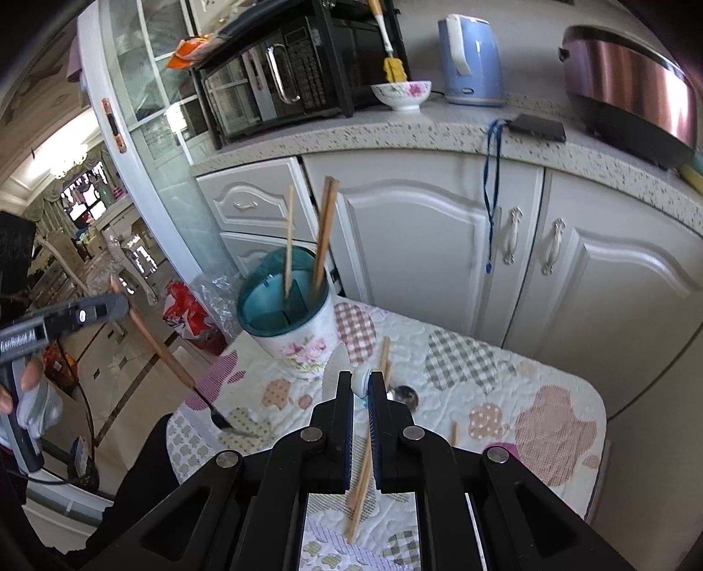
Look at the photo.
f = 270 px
Question: How much farther away does the spot at pixel x=174, y=188 sit than the spot at pixel x=469, y=178? No need to be exact. Use a full sentence.
Answer: The distance from the camera to the spot at pixel x=174, y=188 exceeds that to the spot at pixel x=469, y=178 by 13 in.

Question: For the spot at pixel x=316, y=295 and the spot at pixel x=348, y=465, which is farther from the camera? Use a full sentence.
Answer: Of the pair the spot at pixel x=316, y=295 and the spot at pixel x=348, y=465, the one farther out is the spot at pixel x=316, y=295.

Question: So which is further, the spot at pixel x=211, y=388 or the spot at pixel x=383, y=247? Use a full sentence.
Answer: Of the spot at pixel x=211, y=388 and the spot at pixel x=383, y=247, the one sitting further away is the spot at pixel x=383, y=247.

Question: How much is the distance from the spot at pixel x=211, y=388 to the spot at pixel x=348, y=465? No need to be exact. Use a full sentence.
Answer: The spot at pixel x=211, y=388 and the spot at pixel x=348, y=465 are 16 in apart.

